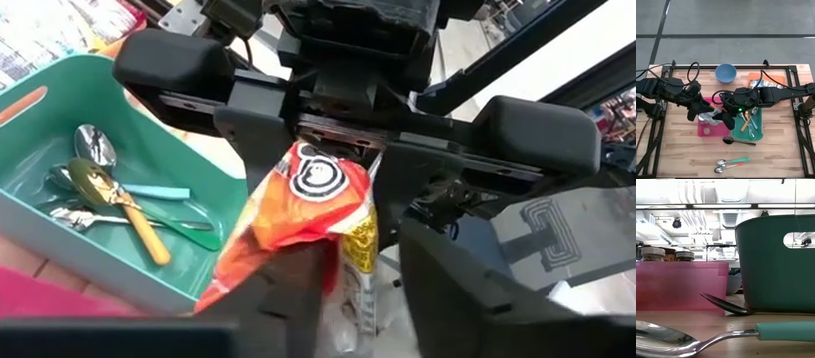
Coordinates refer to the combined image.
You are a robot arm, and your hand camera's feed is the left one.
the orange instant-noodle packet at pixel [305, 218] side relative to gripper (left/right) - Left.
